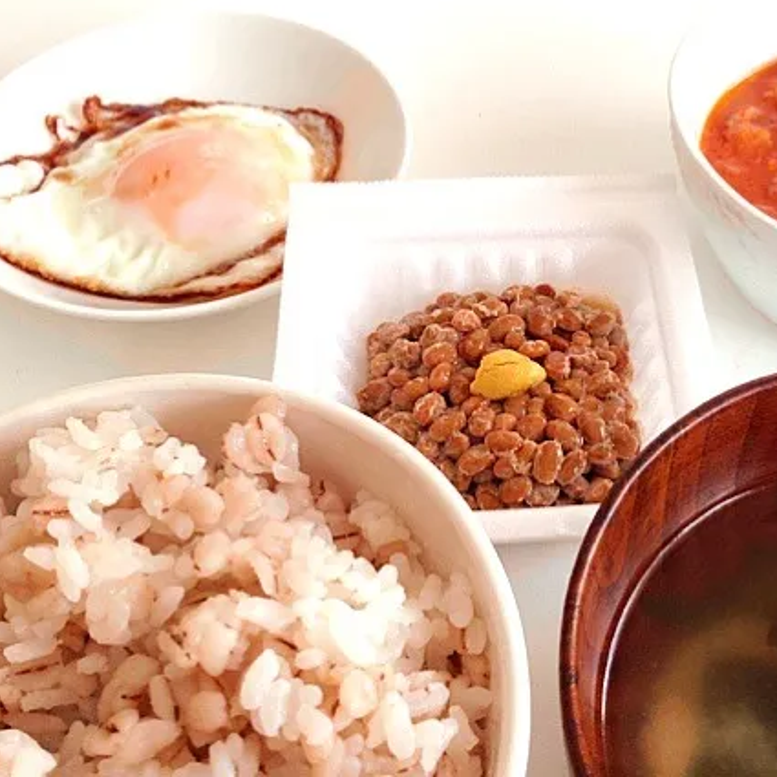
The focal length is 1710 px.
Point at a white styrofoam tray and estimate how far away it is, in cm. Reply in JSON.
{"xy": [494, 253], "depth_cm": 42.9}
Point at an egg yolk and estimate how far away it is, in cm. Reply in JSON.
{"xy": [202, 181], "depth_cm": 47.6}
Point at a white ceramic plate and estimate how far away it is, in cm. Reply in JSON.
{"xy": [154, 79], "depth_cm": 50.0}
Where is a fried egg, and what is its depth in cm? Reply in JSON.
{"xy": [154, 196], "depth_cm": 47.3}
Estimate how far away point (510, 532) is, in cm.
37.0
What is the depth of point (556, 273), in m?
0.432
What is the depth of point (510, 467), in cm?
38.4
